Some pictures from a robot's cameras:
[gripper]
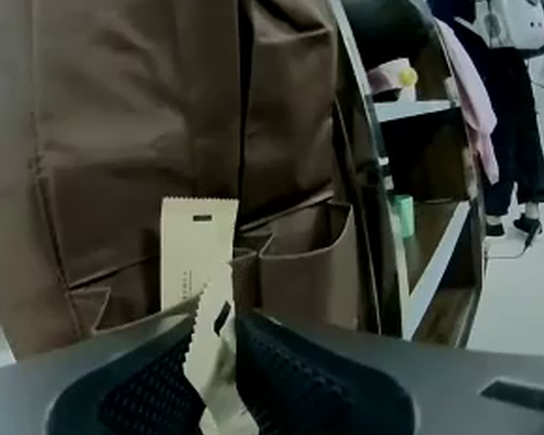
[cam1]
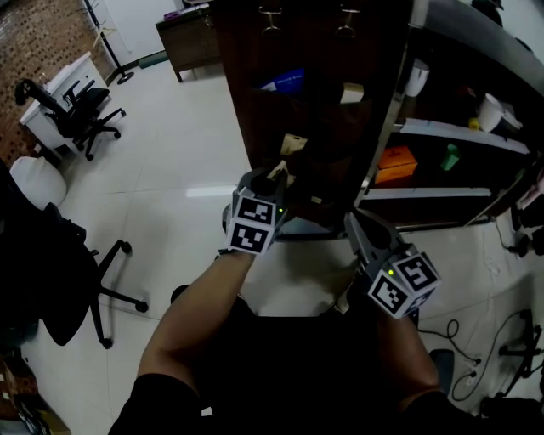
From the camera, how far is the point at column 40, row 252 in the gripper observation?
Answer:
4.6 in
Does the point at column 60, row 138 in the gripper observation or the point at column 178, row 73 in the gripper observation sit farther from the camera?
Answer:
The point at column 178, row 73 in the gripper observation
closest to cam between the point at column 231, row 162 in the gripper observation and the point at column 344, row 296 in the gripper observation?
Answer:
The point at column 231, row 162 in the gripper observation
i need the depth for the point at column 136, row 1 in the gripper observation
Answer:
4.0 in
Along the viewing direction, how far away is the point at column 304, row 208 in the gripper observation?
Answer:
9.8 in
